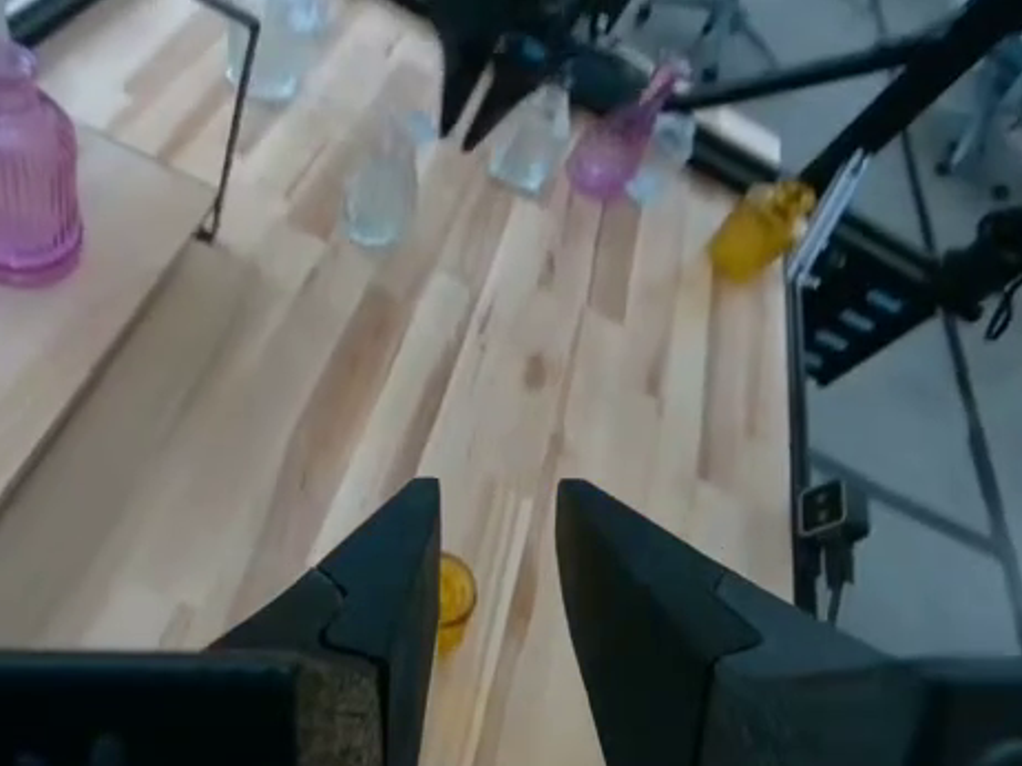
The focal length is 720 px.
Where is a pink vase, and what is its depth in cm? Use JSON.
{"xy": [7, 129], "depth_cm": 34.2}
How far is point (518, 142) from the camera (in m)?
0.666
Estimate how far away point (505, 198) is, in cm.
68.5
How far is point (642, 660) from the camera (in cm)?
7.4
